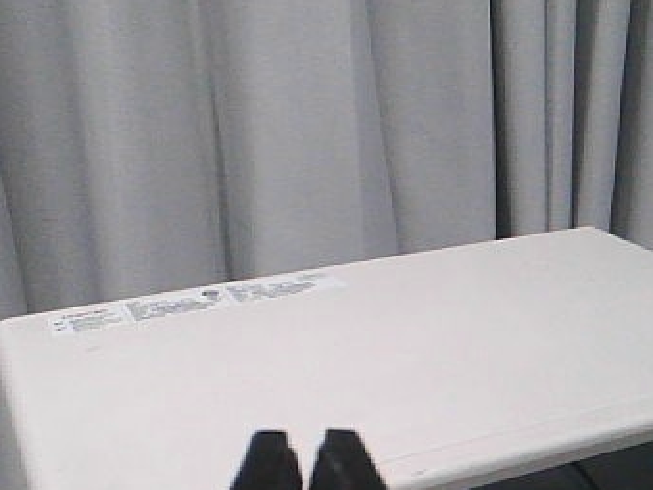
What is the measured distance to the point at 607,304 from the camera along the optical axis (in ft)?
1.516

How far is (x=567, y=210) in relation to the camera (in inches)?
31.15

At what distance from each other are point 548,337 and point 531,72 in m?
0.354

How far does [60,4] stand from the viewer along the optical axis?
0.584 m

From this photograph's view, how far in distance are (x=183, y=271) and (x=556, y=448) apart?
36.8 cm

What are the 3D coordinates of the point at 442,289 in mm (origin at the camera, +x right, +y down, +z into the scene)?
(59, 22, 482)

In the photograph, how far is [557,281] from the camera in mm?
492

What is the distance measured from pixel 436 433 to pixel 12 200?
0.366 metres

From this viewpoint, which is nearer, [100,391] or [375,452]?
[375,452]

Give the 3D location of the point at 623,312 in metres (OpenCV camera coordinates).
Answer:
(0.140, 0.032, 0.451)

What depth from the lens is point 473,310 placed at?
0.458 meters

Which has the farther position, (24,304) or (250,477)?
(24,304)

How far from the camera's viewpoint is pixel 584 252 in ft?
1.747

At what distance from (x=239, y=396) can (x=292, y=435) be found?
0.124ft

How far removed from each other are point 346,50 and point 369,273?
202 mm

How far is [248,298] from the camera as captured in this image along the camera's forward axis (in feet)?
1.547

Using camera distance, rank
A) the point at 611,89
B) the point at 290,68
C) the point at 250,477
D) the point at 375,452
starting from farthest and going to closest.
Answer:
the point at 611,89
the point at 290,68
the point at 375,452
the point at 250,477

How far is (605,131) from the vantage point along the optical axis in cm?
78.5

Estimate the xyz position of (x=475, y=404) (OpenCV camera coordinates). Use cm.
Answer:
(5.7, 6.2, 36.9)

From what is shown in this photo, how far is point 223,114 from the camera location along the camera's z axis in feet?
2.166

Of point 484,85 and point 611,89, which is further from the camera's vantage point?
point 611,89

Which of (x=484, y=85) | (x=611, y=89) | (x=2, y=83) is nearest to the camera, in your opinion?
(x=2, y=83)

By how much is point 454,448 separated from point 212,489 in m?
0.087
